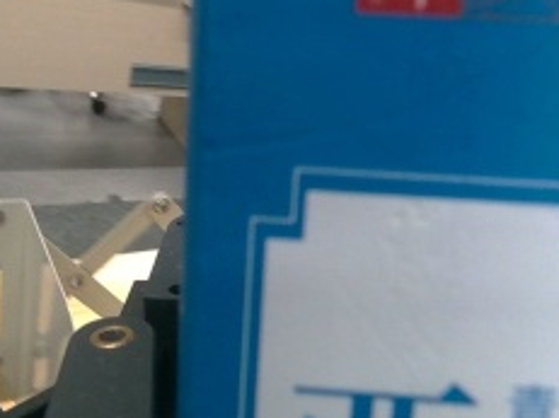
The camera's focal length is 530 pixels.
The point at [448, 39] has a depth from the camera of 4.9 centimetres.
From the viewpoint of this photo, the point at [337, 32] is 4.9 centimetres away.
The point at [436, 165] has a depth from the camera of 5.1 centimetres.
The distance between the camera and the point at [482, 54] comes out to 4.9 centimetres.
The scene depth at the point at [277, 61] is 5.0 centimetres.
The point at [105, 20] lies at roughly 137.4 centimetres from the camera.
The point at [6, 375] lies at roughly 26.3 centimetres from the camera.
